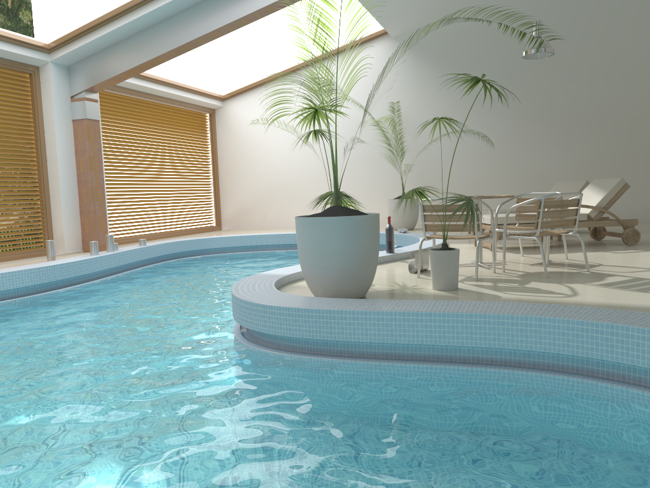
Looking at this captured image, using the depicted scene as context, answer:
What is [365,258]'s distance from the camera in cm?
417

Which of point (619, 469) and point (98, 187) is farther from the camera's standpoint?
point (98, 187)

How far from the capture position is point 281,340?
3931 millimetres

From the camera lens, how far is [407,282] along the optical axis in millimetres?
5001

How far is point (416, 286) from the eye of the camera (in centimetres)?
478

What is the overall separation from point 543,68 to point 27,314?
10.2 metres

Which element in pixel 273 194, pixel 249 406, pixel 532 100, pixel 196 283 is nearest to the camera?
pixel 249 406

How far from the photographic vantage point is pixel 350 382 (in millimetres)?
3199

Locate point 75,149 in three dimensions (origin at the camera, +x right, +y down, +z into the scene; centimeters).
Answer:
(-414, -157, 932)

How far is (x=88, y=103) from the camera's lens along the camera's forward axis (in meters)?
9.21

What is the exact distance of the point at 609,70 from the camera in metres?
10.9

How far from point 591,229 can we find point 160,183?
857 centimetres

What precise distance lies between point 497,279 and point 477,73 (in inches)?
316

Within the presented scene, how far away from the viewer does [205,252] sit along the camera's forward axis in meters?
10.7

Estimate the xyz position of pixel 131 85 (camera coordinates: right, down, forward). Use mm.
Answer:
(-3717, -3046, 10825)

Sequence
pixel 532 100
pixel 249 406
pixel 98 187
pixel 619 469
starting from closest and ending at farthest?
pixel 619 469 → pixel 249 406 → pixel 98 187 → pixel 532 100

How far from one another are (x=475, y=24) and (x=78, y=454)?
11542 mm

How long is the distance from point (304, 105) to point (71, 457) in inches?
454

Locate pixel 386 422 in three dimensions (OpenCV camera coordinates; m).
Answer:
(0.29, 0.83, 2.62)

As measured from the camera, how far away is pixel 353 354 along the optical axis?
3.68 metres

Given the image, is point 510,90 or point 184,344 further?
point 510,90

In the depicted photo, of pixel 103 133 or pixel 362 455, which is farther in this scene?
pixel 103 133

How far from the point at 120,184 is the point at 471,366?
933 centimetres
